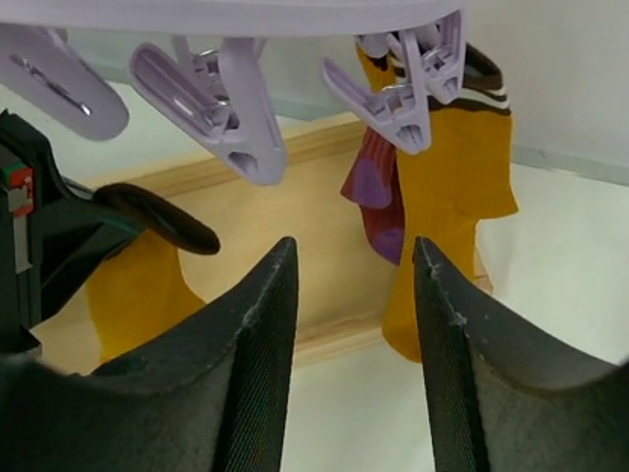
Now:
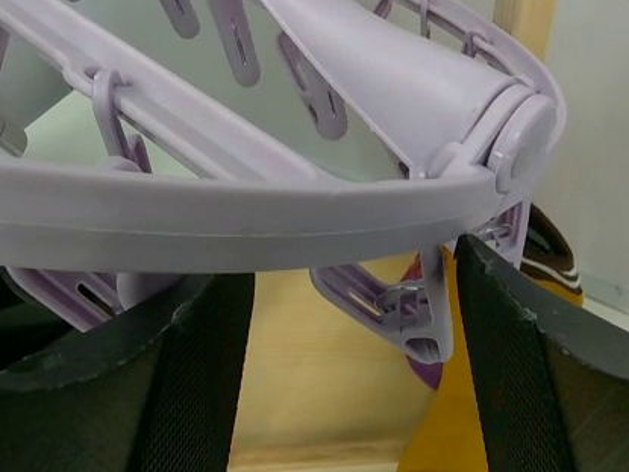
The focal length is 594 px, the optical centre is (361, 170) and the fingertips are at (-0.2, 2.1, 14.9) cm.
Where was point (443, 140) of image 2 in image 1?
out of view
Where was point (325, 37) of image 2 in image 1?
out of view
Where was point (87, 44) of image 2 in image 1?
out of view
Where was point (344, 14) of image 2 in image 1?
out of view
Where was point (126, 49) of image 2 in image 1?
out of view
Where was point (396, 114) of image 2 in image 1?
out of view
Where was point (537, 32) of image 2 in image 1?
out of view
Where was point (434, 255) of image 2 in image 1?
[415, 47]
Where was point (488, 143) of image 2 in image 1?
out of view
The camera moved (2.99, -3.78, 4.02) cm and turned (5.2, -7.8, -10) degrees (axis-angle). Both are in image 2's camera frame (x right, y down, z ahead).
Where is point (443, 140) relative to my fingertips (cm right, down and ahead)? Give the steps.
In image 1: out of view, so can't triangulate
Depth by eye ≈ 13.7 cm
Right of the camera = (x - centre x) × depth / focal length = (443 - 361) × 13.7 / 594 = 1.9 cm
Down from the camera = (y - centre y) × depth / focal length = (140 - 170) × 13.7 / 594 = -0.7 cm
Offset = (right, down, depth) - fingertips = (1.9, -0.7, 13.7) - (-0.2, 2.1, 14.9) = (2.1, -2.8, -1.2) cm
Between the fingers? no
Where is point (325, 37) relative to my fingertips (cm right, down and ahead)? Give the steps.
In image 1: out of view, so can't triangulate
Depth by eye ≈ 15.1 cm
Right of the camera = (x - centre x) × depth / focal length = (325 - 361) × 15.1 / 594 = -0.9 cm
Down from the camera = (y - centre y) × depth / focal length = (37 - 170) × 15.1 / 594 = -3.4 cm
Offset = (right, down, depth) - fingertips = (-0.9, -3.4, 15.1) - (-0.2, 2.1, 14.9) = (-0.7, -5.5, 0.2) cm
Between the fingers? no
